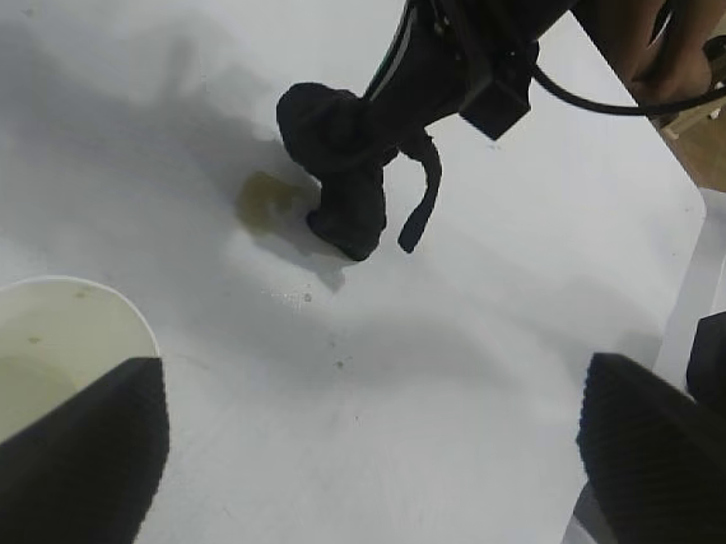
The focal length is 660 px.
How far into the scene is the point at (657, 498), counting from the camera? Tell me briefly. Maybe 9.6 centimetres.
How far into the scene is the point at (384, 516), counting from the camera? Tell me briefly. Maybe 36.7 centimetres.
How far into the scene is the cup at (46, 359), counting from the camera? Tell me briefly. Maybe 28.5 centimetres.
